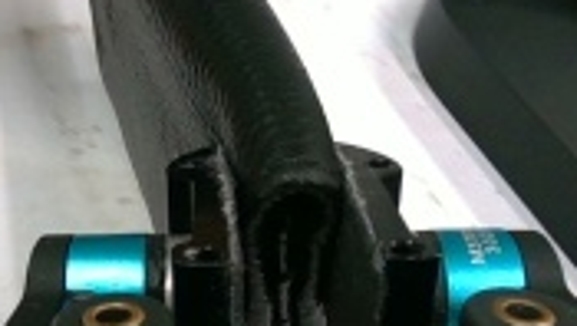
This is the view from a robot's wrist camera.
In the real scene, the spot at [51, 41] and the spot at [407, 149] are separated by 0.145 m, point to point.
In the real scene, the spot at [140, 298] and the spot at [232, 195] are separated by 0.024 m, point to point.
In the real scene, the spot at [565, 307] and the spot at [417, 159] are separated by 0.202 m, point to point.
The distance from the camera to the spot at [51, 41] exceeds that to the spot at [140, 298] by 0.206 m.
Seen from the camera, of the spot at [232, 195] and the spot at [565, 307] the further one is the spot at [232, 195].
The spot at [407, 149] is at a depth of 0.281 m.
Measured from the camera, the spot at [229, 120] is 0.106 m away.
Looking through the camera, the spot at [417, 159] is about 0.278 m away.
